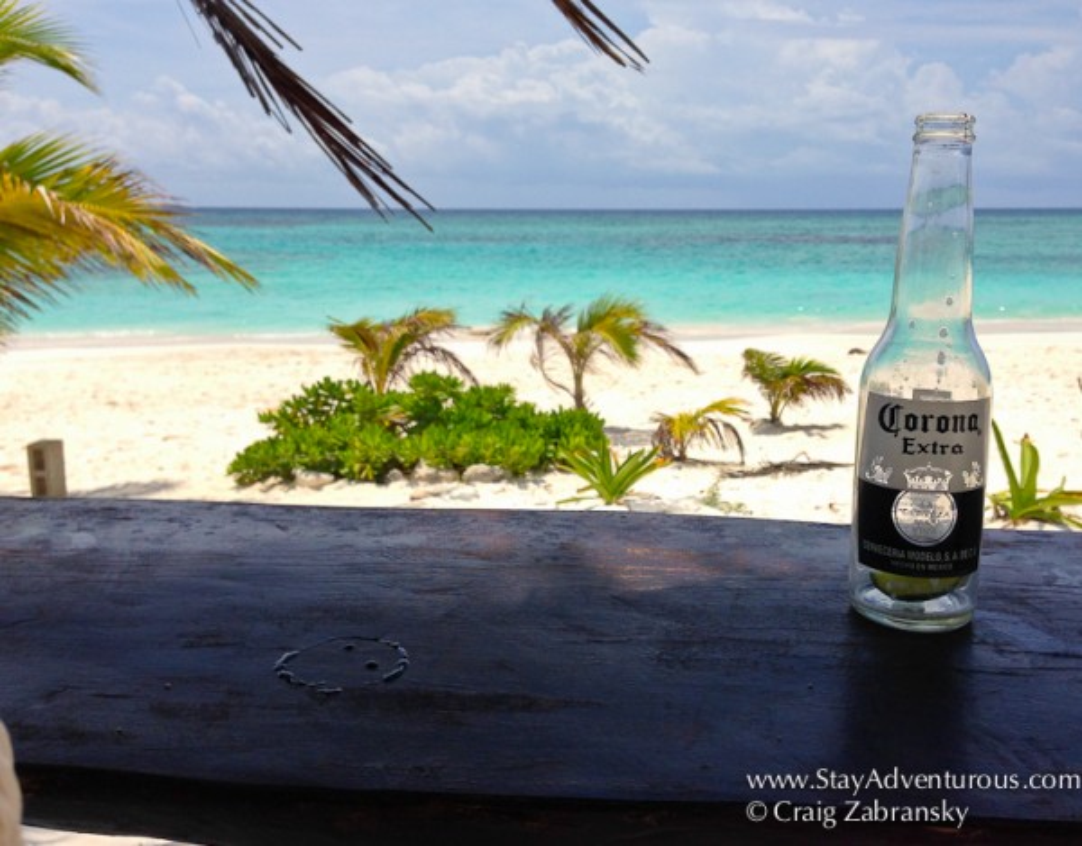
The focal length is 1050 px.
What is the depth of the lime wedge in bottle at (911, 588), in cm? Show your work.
Opposite edges: (870, 577), (963, 583)
Actual size ~ 8.0 cm
Size in the image = sqrt((963 - 870)**2 + (583 - 577)**2) = 93 px
Depth = focal length * actual size / size in the image = 1050 * 8.0 / 93 = 90.3 cm
